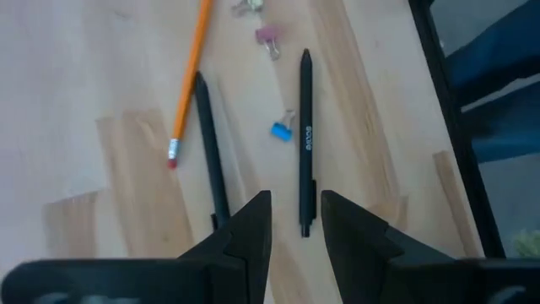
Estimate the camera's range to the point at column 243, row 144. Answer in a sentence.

The point at column 243, row 144 is at a depth of 207 millimetres.

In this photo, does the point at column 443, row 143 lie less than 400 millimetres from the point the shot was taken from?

Yep

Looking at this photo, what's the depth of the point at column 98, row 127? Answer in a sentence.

The point at column 98, row 127 has a depth from the camera of 187 millimetres.

